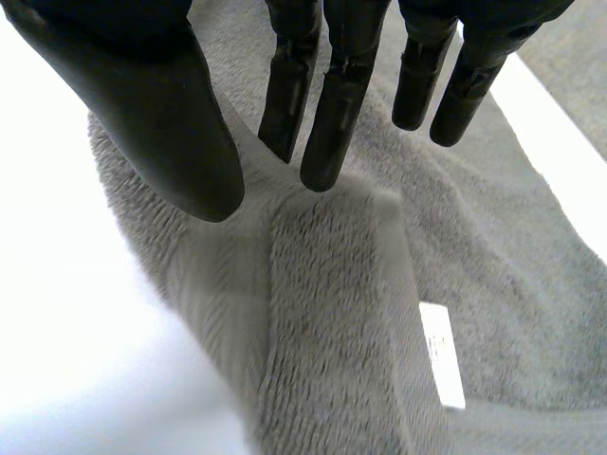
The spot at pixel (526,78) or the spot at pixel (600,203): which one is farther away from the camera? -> the spot at pixel (526,78)
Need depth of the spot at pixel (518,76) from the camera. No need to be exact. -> 65 centimeters
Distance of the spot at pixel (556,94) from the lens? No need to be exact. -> 66 centimeters
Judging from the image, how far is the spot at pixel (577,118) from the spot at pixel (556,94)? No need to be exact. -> 6 centimeters
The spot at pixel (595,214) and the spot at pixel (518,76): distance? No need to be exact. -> 31 centimeters
